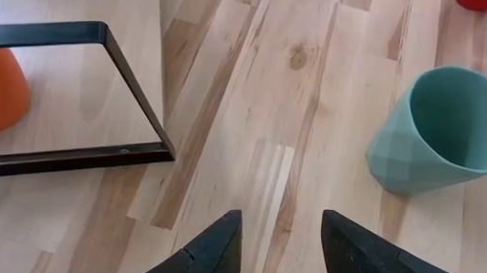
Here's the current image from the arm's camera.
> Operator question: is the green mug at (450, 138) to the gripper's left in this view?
No.
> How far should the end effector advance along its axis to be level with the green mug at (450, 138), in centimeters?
Around 18.4 centimeters.
